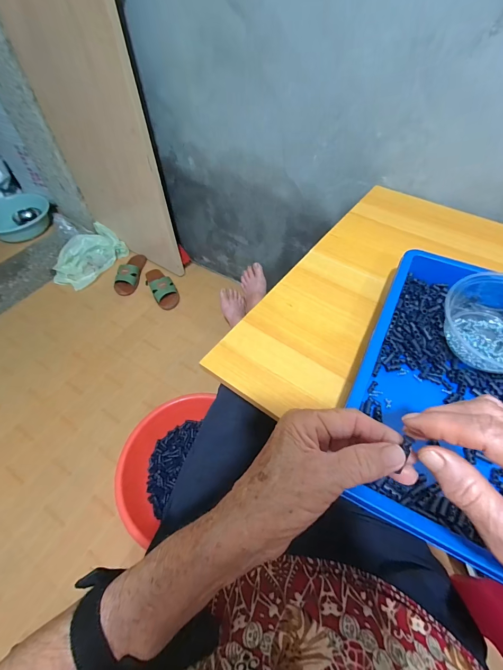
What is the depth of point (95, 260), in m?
1.284
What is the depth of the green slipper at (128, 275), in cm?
126.0
